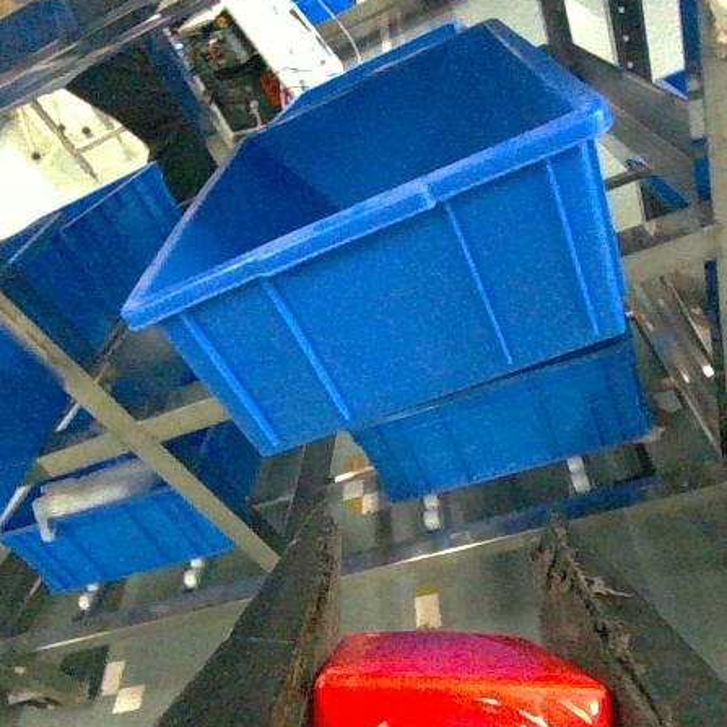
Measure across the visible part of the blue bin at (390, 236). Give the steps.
Physical size ≈ 33.2 cm
Edges: (134, 327), (597, 163)
Apparent size = √((597 − 134)² + (327 − 163)²) = 491 px
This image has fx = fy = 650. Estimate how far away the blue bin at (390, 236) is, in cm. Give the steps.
Distance = focal length × physical size / apparent size = 650 × 33.2 / 491 = 44.0 cm
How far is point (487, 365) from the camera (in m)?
0.485
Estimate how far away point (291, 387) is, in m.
0.497
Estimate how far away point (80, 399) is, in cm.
69.5
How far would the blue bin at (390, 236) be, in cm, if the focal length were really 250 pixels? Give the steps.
Distance = focal length × physical size / apparent size = 250 × 33.2 / 491 = 16.9 cm
